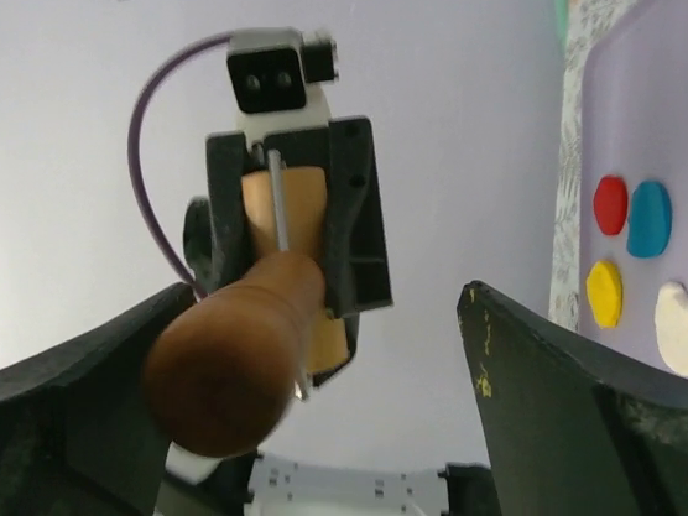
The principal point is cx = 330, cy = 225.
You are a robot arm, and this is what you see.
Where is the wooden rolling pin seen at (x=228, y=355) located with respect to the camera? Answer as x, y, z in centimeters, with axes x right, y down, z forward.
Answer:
(-1.9, 2.4, 9.7)
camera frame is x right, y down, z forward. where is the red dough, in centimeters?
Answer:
(25.7, -2.9, 48.7)
